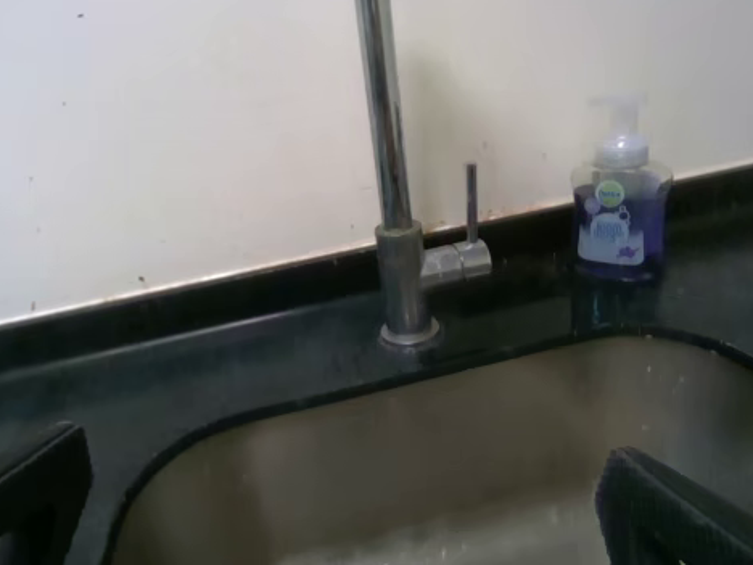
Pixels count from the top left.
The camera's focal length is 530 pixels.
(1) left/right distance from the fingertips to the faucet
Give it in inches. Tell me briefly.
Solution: Roughly 2.0 in right for the faucet.
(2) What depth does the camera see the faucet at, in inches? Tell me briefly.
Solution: 16.7 in from the camera.
